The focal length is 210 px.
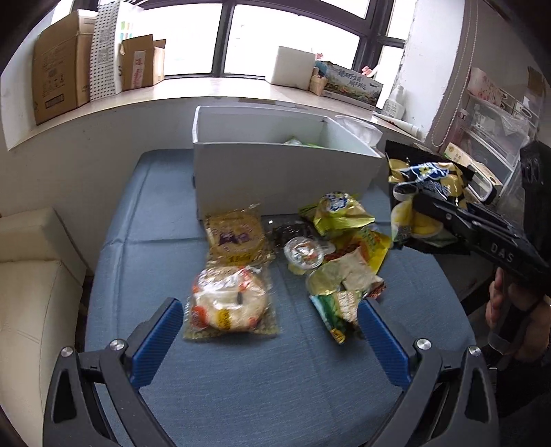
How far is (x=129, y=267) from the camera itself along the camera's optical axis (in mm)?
220

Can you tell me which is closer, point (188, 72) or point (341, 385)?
point (341, 385)

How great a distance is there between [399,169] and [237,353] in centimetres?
24.4

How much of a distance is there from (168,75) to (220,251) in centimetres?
93.9

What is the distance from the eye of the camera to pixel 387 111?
2.200ft

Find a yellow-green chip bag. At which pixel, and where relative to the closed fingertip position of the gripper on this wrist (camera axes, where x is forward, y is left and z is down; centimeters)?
[339, 210], offset (13.9, -9.0, -7.2)

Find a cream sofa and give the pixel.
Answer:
(31,292)

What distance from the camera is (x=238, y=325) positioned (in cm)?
19.1

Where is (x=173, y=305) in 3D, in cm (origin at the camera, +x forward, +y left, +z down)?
(9.7, 5.1, 3.5)

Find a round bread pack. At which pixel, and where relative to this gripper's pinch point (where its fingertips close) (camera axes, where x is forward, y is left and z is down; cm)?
[229,303], offset (7.2, 4.2, 3.0)

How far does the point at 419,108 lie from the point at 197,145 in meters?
0.857

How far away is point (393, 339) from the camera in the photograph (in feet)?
0.228

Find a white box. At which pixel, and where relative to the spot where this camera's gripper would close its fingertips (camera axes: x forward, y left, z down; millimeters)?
[293, 67], offset (500, -83, -710)

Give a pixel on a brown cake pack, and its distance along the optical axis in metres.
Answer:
(236,236), 0.264 metres

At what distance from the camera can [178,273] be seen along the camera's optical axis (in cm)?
23.2

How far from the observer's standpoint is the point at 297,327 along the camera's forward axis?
21.5 centimetres

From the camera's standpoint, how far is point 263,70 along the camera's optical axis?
2.552 ft

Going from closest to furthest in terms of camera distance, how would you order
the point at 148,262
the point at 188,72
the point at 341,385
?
the point at 341,385, the point at 148,262, the point at 188,72

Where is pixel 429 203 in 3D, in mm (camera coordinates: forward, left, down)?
(144, -136, -31)

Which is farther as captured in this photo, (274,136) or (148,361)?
(274,136)

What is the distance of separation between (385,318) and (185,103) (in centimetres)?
50.6

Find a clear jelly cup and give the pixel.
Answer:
(303, 253)

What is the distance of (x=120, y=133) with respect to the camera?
360 millimetres
